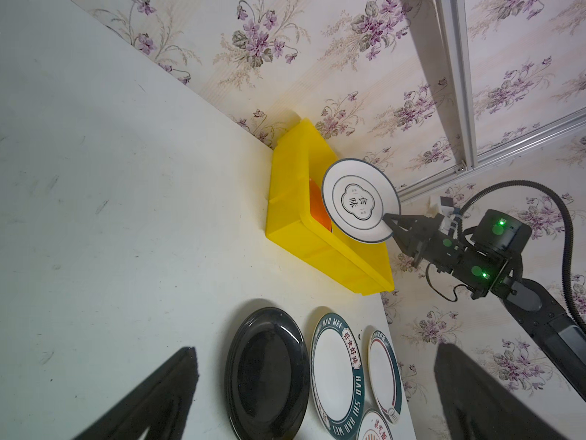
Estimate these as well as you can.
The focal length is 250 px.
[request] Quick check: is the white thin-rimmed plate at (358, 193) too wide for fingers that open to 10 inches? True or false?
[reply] False
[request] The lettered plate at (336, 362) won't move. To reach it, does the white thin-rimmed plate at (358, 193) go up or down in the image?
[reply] Down
